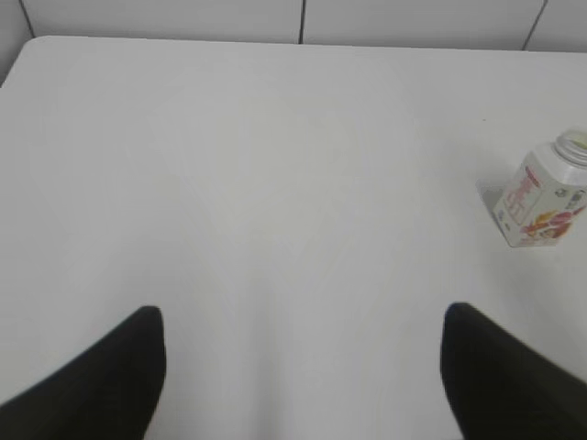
Which of the spot at (564,291) and the spot at (543,128) is at the greater distance from the camera?
Answer:
The spot at (543,128).
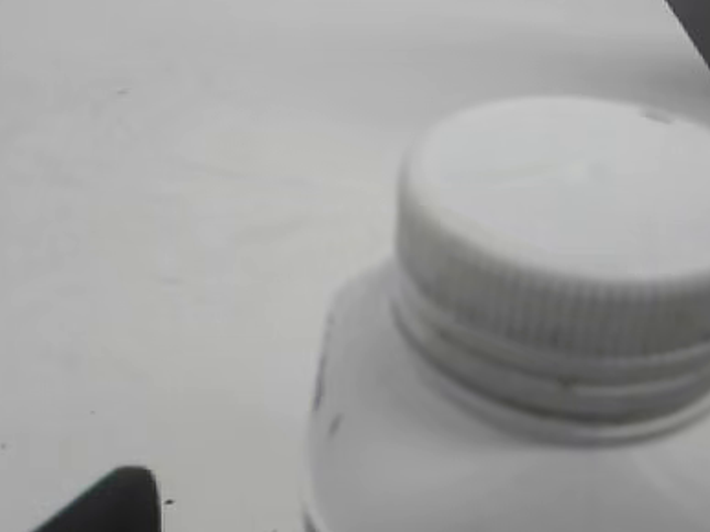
Which of the spot at (193,134) and the spot at (679,92) is at the greater distance from the camera?
Answer:
The spot at (679,92).
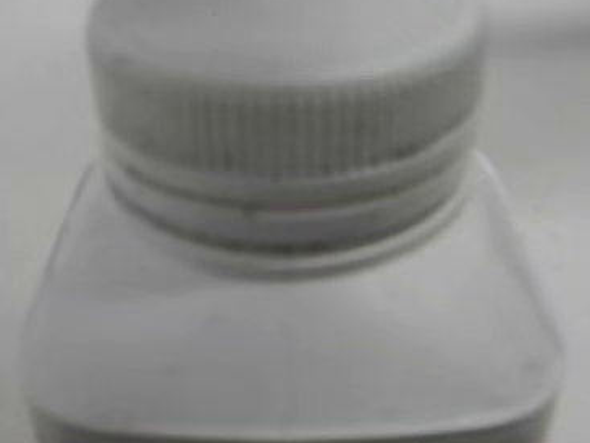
Which of the spot at (28,233) and the spot at (501,164) is at the greater distance from the camera?
Answer:
The spot at (501,164).
